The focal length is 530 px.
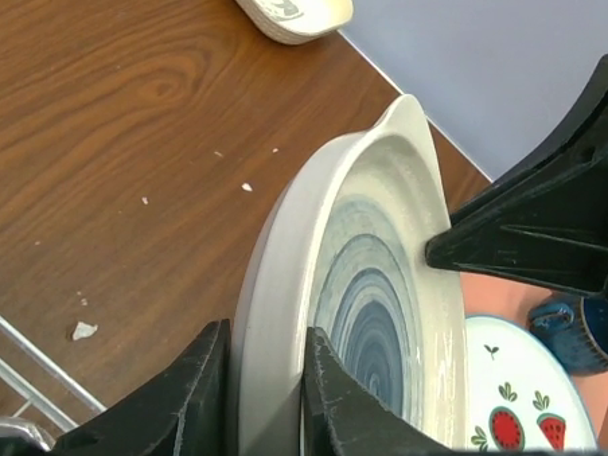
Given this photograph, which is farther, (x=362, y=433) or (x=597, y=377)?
(x=597, y=377)

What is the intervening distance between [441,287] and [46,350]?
247mm

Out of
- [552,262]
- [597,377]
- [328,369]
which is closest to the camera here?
[328,369]

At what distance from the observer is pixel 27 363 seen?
0.32m

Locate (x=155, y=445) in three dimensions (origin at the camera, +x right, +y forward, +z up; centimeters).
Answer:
(-1.9, 6.6, -2.8)

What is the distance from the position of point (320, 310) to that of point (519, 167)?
0.456 ft

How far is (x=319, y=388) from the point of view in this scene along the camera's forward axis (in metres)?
0.10

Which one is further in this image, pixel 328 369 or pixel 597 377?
pixel 597 377

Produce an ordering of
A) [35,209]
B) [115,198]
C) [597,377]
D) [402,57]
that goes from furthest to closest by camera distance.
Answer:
[402,57]
[597,377]
[115,198]
[35,209]

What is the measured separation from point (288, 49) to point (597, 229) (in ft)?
1.38

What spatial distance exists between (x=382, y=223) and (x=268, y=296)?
10.6 centimetres

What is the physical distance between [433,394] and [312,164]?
152mm

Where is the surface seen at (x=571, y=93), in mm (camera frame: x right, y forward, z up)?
(301, 598, 152)

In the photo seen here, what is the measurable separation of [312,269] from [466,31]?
583mm

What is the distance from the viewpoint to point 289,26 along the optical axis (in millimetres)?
544

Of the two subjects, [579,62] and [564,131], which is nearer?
[564,131]

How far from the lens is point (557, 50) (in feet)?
1.91

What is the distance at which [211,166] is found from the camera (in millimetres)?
456

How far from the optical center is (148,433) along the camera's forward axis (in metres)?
0.07

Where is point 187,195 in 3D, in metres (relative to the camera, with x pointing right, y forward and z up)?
(-0.095, 0.430, 0.026)

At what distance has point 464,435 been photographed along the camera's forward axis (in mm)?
250

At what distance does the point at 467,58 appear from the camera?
25.09 inches

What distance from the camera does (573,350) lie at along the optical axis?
1.589 ft
